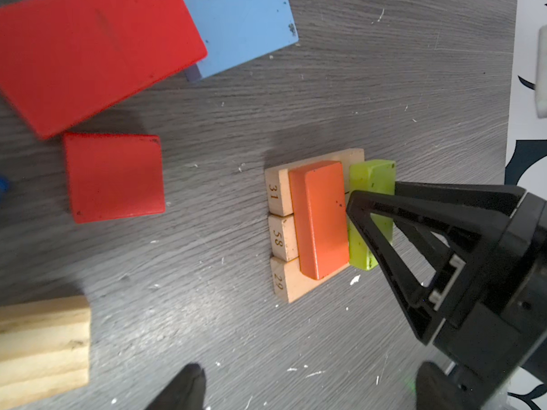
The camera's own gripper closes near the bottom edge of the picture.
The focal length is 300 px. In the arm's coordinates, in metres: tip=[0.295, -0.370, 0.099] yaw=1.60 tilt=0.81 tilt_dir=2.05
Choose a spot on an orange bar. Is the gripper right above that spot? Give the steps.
Orange bar: pixel (318, 178)
Spot straight below the gripper: (192, 298)
Gap right in the image ≈ 0.060 m
Gap up in the image ≈ 0.055 m
Image right, in the arm's axes = (cos(yaw), sin(yaw)) = (cos(1.60), sin(1.60)) = (-0.029, 1.000)
Image up, in the arm's axes = (-sin(yaw), cos(yaw)) = (-1.000, -0.029)
Move = gap right · image right + gap up · image up = 0.060 · (-0.029, 1.000) + 0.055 · (-1.000, -0.029) = (-0.057, 0.058) m
Goal = tip + move = (0.295, -0.370) + (-0.057, 0.058) = (0.238, -0.312) m
Length of the move = √((-0.057)² + 0.058²) = 0.081 m
Lined up (within 0.02 m)? 0.081 ≥ 0.02, so no
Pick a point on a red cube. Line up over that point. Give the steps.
Red cube: pixel (114, 163)
Spot straight below the gripper: (192, 298)
Gap right in the image ≈ -0.032 m
Gap up in the image ≈ 0.064 m
Image right, in the arm's axes = (cos(yaw), sin(yaw)) = (cos(1.60), sin(1.60)) = (-0.029, 1.000)
Image up, in the arm's axes = (-sin(yaw), cos(yaw)) = (-1.000, -0.029)
Move = gap right · image right + gap up · image up = -0.032 · (-0.029, 1.000) + 0.064 · (-1.000, -0.029) = (-0.063, -0.034) m
Goal = tip + move = (0.295, -0.370) + (-0.063, -0.034) = (0.232, -0.404) m
Length of the move = √((-0.063)² + (-0.034)²) = 0.072 m
Lined up before moving (within 0.02 m)? 0.072 ≥ 0.02, so no
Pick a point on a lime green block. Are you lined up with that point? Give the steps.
Lime green block: pixel (373, 174)
Spot straight below the gripper: (192, 298)
Gap right in the image ≈ 0.088 m
Gap up in the image ≈ 0.056 m
Image right, in the arm's axes = (cos(yaw), sin(yaw)) = (cos(1.60), sin(1.60)) = (-0.029, 1.000)
Image up, in the arm's axes = (-sin(yaw), cos(yaw)) = (-1.000, -0.029)
Move = gap right · image right + gap up · image up = 0.088 · (-0.029, 1.000) + 0.056 · (-1.000, -0.029) = (-0.059, 0.086) m
Goal = tip + move = (0.295, -0.370) + (-0.059, 0.086) = (0.236, -0.284) m
Length of the move = √((-0.059)² + 0.086²) = 0.104 m
Lined up (within 0.02 m)? 0.104 ≥ 0.02, so no
